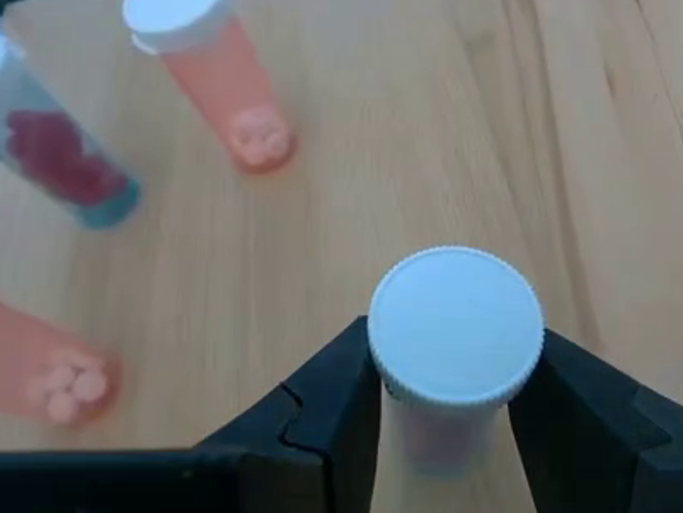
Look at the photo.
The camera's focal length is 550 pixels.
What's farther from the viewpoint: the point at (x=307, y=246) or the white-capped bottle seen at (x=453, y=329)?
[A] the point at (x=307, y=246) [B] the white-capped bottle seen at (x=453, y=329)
[A]
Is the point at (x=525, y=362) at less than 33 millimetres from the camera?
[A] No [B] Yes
[A]
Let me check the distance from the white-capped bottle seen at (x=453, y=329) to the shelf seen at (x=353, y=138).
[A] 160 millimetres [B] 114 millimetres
[B]
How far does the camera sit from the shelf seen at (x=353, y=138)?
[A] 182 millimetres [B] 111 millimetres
[A]
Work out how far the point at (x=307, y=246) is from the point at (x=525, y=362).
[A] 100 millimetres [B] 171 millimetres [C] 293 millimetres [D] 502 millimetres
[A]
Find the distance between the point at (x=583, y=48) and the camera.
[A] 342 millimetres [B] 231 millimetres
[B]
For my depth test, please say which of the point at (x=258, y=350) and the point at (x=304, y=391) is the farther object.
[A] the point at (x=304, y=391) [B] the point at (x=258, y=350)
[B]
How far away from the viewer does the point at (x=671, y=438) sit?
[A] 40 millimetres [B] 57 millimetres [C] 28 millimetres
[B]
